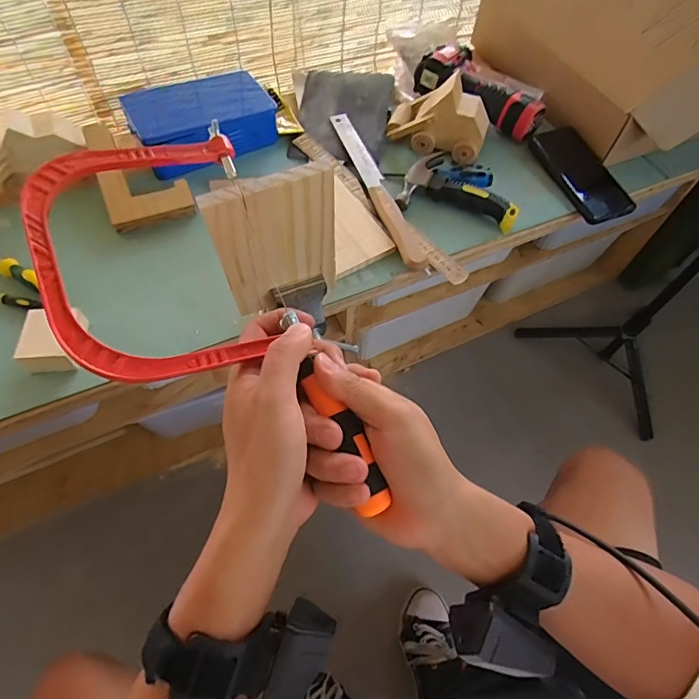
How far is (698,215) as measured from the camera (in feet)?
3.44

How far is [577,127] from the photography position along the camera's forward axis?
0.68 m

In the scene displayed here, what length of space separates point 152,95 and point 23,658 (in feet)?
3.48

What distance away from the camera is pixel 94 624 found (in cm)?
90.9

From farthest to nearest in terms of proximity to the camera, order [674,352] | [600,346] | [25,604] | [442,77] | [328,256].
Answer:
1. [674,352]
2. [600,346]
3. [25,604]
4. [442,77]
5. [328,256]

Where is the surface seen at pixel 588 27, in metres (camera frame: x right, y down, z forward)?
(0.354, -0.477, 0.686)

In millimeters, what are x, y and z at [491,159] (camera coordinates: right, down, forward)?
(210, -282, 688)

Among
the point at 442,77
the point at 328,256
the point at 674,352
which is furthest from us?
the point at 674,352

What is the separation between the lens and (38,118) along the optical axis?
589 mm

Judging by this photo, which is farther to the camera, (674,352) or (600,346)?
(674,352)

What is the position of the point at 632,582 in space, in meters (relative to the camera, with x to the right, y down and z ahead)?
(0.191, 0.157, 0.312)

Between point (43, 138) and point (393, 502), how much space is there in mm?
612

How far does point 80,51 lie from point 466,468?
42.27 inches

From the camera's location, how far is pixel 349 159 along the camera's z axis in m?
0.65

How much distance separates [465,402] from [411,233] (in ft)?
2.12

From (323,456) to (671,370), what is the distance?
3.997ft

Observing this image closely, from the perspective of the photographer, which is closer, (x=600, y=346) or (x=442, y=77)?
(x=442, y=77)

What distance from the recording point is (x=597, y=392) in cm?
115.7

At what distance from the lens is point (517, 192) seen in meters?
0.67

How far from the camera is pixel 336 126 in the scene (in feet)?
2.23

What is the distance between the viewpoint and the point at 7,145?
566 millimetres

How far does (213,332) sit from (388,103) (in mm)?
451

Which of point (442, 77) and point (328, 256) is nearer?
point (328, 256)
